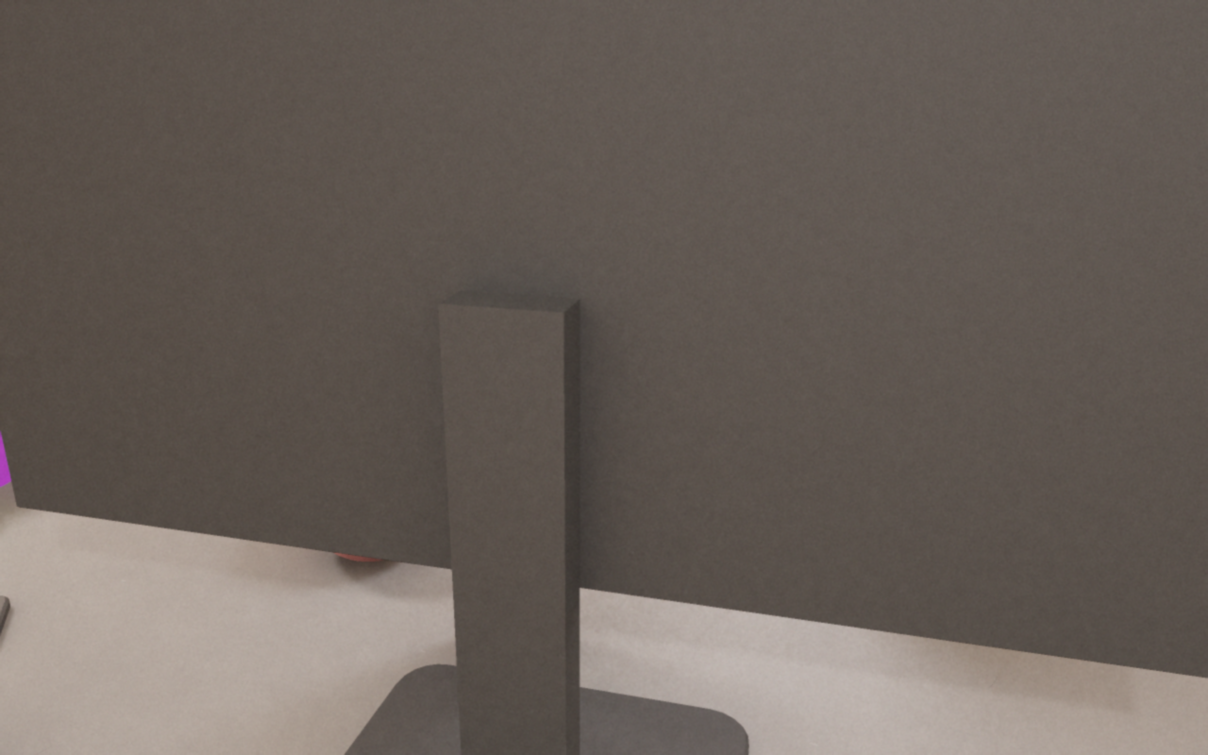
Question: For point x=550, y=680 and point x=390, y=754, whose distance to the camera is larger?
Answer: point x=390, y=754

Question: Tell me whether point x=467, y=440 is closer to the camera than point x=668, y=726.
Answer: yes

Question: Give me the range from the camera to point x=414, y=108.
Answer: 388 millimeters

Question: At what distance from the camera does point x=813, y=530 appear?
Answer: 404 millimeters

